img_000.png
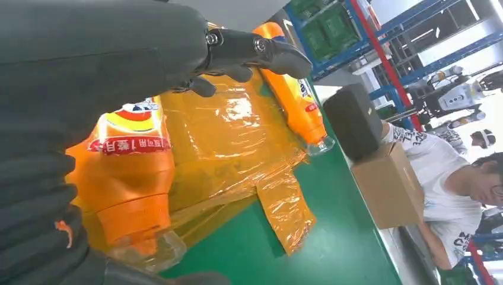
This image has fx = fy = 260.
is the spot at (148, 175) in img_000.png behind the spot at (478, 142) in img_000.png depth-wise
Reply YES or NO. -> NO
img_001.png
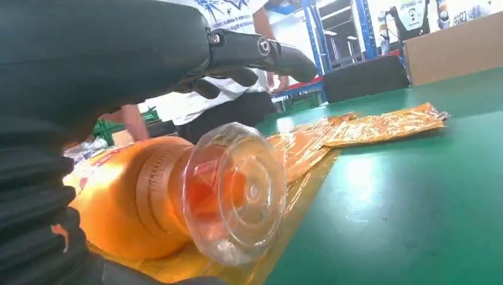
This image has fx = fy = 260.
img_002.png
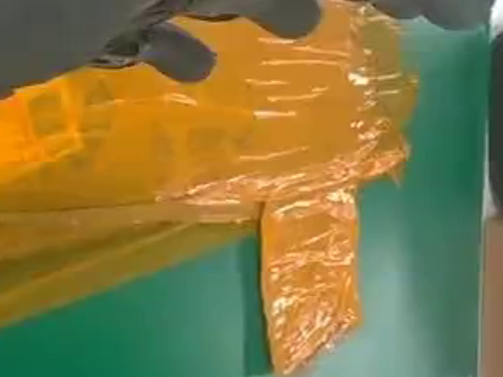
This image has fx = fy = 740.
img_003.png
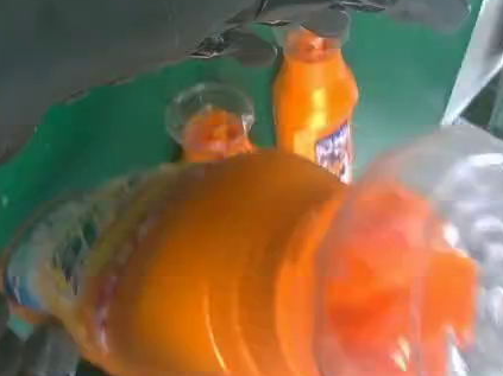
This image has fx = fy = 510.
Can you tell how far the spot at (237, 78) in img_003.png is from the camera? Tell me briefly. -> Around 444 mm.
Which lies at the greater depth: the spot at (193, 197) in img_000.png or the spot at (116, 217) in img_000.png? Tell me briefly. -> Farther: the spot at (193, 197) in img_000.png
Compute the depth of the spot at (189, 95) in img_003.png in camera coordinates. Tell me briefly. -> I'd say 396 mm.
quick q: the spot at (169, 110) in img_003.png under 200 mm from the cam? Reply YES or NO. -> NO
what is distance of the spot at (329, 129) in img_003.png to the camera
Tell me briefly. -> Approximately 485 mm.
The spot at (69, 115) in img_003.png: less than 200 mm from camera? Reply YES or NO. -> NO
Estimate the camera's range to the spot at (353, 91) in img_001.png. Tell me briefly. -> That's 756 mm.
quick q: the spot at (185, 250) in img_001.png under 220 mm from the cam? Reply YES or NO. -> YES
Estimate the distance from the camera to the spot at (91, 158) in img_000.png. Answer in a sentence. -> The camera is 190 mm from the spot at (91, 158) in img_000.png.
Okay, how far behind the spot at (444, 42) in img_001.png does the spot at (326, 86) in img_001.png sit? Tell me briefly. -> The spot at (326, 86) in img_001.png is 179 mm farther back.
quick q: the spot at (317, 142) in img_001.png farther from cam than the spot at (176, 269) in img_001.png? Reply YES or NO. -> YES
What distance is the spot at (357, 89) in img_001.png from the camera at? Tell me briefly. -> Estimated at 748 mm.
